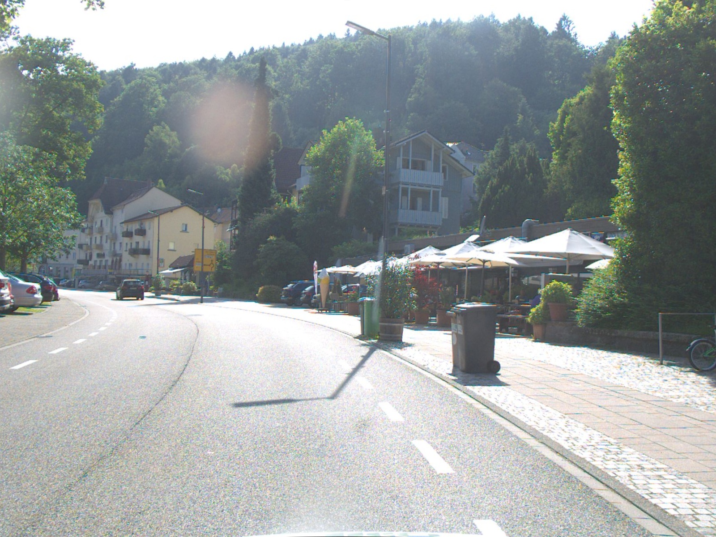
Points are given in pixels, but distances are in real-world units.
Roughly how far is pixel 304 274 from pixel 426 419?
49309mm

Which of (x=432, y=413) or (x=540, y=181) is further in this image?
(x=540, y=181)

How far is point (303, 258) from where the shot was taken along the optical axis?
56.3 m

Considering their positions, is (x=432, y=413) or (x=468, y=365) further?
(x=468, y=365)

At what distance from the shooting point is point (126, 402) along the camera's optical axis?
8.36m

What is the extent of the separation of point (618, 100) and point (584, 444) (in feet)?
37.3

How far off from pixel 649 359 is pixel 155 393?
9.22 metres

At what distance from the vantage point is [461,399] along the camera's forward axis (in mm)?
8847

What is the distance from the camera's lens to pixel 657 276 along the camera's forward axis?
629 inches

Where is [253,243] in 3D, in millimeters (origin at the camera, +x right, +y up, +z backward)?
(-8682, 1982, -60125)

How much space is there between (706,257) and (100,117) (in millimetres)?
53319

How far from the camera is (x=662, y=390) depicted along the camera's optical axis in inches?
382

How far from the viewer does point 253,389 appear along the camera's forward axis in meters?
9.63

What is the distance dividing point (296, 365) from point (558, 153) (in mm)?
57351

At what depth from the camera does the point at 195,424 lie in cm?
721

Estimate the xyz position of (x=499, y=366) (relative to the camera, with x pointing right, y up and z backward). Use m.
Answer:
(2.19, -1.45, -11.29)

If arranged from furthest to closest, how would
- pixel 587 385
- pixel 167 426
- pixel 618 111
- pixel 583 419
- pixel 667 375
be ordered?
pixel 618 111, pixel 667 375, pixel 587 385, pixel 583 419, pixel 167 426

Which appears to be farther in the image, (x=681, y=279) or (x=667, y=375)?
(x=681, y=279)

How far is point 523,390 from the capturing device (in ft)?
31.7

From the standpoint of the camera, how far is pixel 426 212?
6093 cm

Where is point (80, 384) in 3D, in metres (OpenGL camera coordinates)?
(-3.77, -1.50, -9.75)

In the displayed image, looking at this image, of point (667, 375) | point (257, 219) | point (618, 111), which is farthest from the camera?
point (257, 219)

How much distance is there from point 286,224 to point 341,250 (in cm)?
1021
